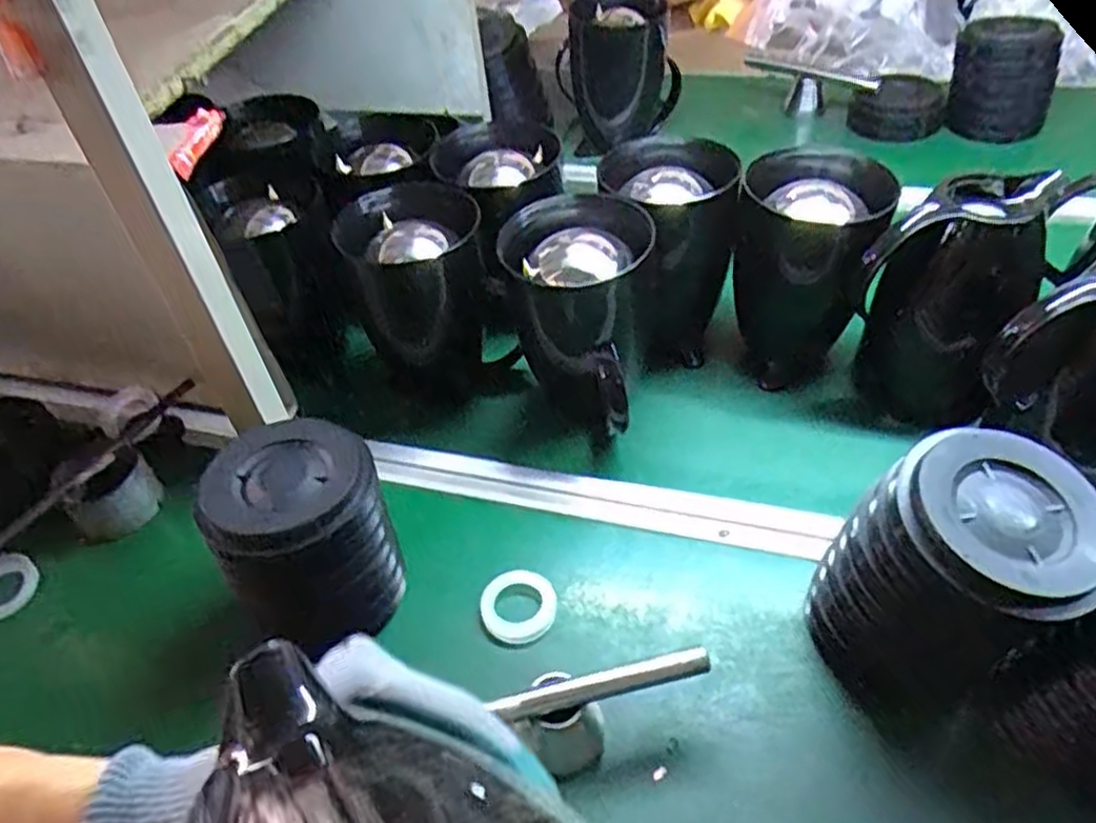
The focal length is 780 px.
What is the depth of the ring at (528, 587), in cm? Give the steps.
Edges: (479, 608), (557, 608)
Physical size ≈ 6.1 cm
Size in the image = 557 − 479 = 78 px
Distance from the camera = focal length × physical size / size in the image = 780 × 6.1 / 78 = 61.0 cm
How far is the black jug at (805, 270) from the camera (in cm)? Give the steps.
Edges: (850, 152), (760, 388)
Physical size ≈ 23.8 cm
Size in the image = √((850 − 760)² + (388 − 152)²) = 253 px
Distance from the camera = focal length × physical size / size in the image = 780 × 23.8 / 253 = 73.4 cm
